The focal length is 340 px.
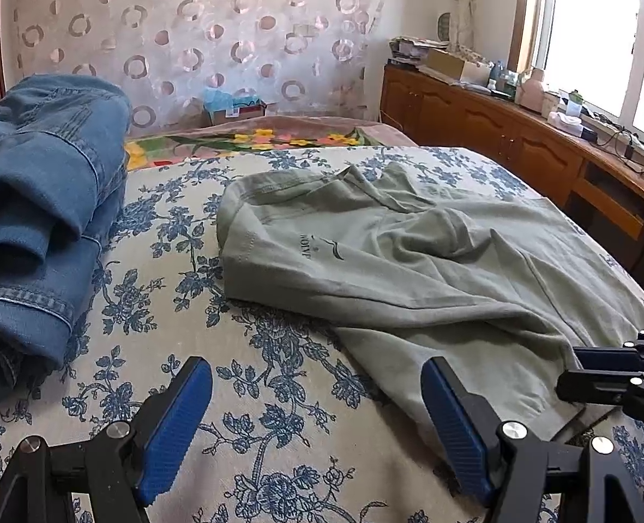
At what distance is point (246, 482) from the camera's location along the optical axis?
113 millimetres

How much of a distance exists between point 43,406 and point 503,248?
32.0 cm

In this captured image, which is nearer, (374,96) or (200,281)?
(200,281)

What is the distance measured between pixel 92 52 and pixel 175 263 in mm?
1899

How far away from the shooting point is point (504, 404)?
0.465 feet

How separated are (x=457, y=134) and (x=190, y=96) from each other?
1469mm

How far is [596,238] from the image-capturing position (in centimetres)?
117.1

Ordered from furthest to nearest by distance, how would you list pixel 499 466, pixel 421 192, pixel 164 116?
pixel 164 116 > pixel 421 192 > pixel 499 466

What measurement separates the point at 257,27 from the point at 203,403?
2012 millimetres

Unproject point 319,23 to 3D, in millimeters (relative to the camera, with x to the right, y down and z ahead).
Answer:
(-8, -1395, 1614)

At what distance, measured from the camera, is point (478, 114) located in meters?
1.400

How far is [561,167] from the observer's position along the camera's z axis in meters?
1.053

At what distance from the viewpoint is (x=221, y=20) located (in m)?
1.440

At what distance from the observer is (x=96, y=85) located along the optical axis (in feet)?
0.780

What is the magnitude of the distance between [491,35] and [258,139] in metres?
1.580

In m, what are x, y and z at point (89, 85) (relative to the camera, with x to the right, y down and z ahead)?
(-0.220, -0.172, 0.232)

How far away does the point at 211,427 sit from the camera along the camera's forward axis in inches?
5.11

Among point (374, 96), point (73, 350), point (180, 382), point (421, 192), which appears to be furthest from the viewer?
point (374, 96)

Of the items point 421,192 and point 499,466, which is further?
point 421,192

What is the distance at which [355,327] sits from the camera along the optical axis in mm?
171

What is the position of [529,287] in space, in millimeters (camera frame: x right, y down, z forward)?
(152, 17, 213)

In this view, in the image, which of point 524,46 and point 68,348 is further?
point 524,46

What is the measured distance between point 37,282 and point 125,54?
188.8cm
